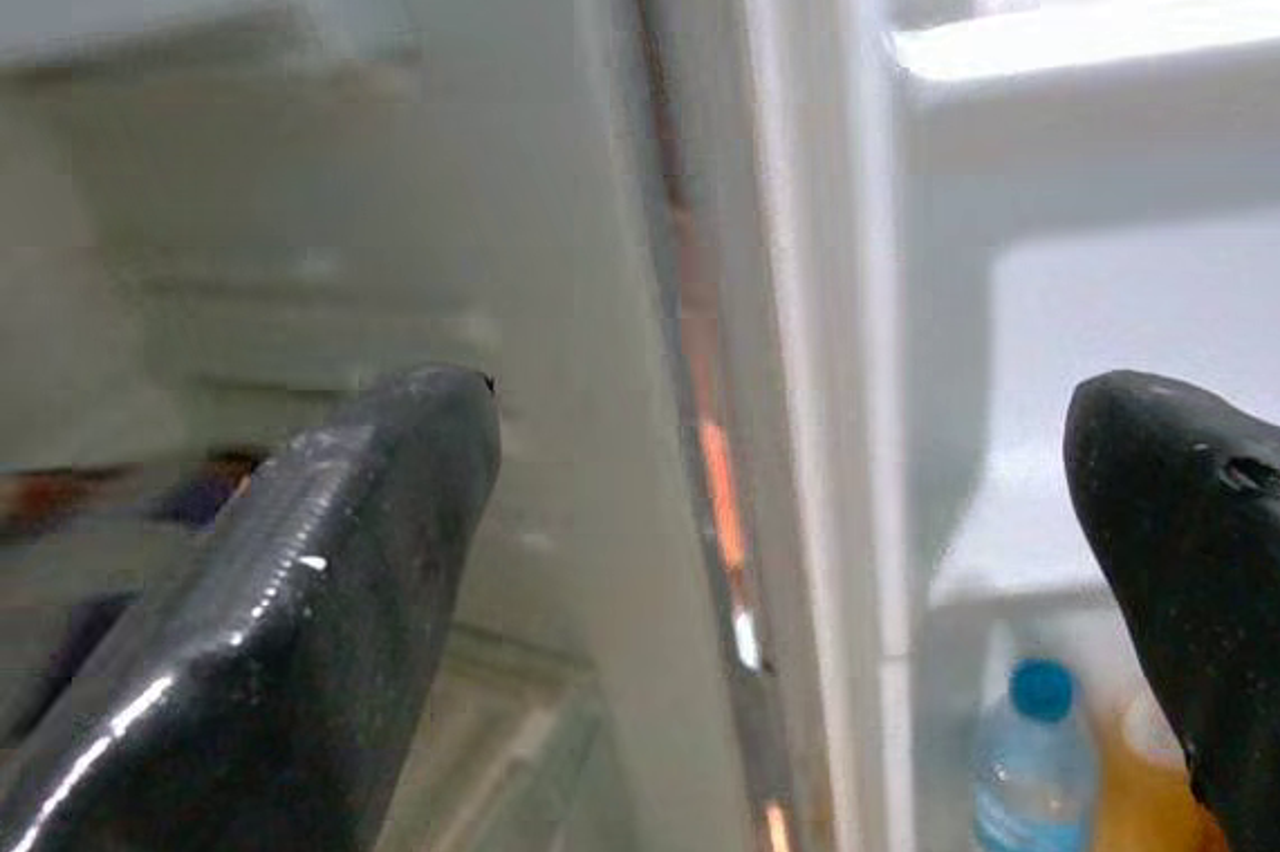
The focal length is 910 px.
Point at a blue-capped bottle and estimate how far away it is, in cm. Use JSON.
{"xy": [1034, 756], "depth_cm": 42.5}
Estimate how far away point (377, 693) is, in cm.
7.0
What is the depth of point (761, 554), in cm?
41.5
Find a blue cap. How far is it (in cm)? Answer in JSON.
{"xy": [1043, 689], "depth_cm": 42.4}
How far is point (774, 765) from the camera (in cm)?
50.7
